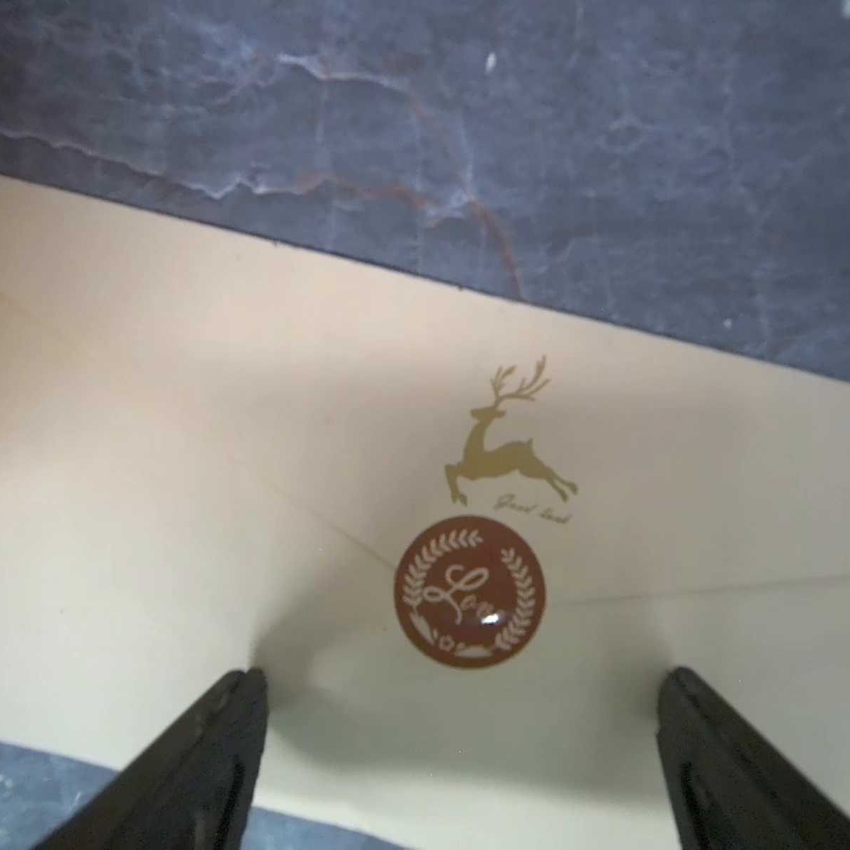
Q: Is the beige envelope's pixel column index in the image higher than the brown round seal's?
A: no
Q: If a robot sorting these two by position mixed up its rule and ordered them left-to-right instead of right-to-left, which comes first, the brown round seal or the beige envelope?
A: the beige envelope
